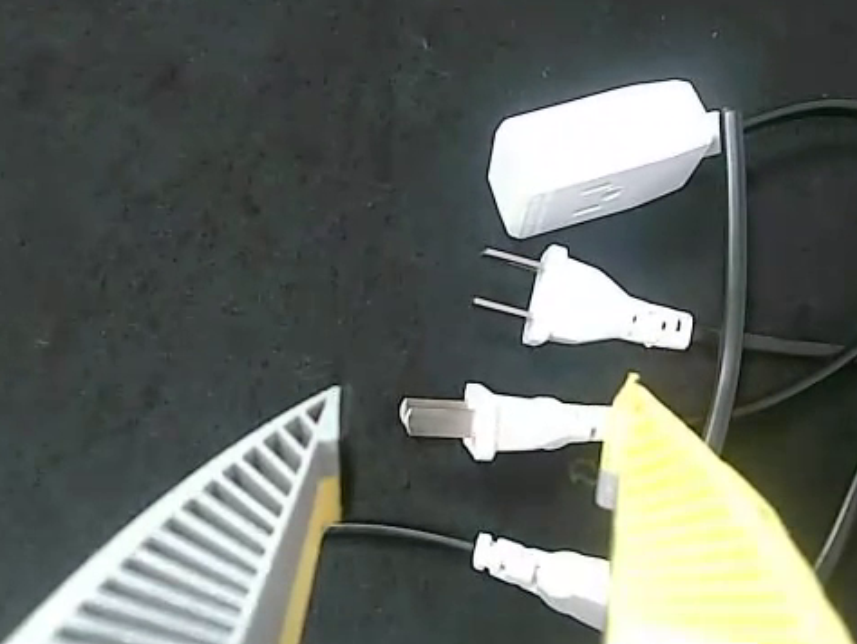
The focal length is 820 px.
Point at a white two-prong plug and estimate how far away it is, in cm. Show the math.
Location: (505, 427)
Edges: (399, 409), (592, 442)
Apparent size = √((592 − 399)² + (442 − 409)²) = 196 px
Physical size ≈ 4.4 cm
Distance = focal length × physical size ÷ apparent size = 820 × 4.4 ÷ 196 = 18.4 cm
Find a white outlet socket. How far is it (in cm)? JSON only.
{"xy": [601, 160], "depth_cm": 18.9}
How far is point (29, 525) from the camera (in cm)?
19.0
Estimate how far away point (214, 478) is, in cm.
10.5
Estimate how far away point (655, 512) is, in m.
0.100
